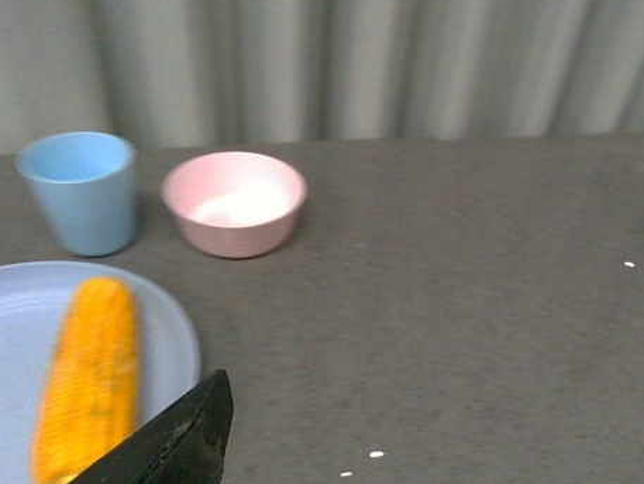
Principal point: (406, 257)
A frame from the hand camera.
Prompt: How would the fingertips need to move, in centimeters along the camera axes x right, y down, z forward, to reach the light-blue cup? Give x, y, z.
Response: (-25.5, -5.0, 34.6)

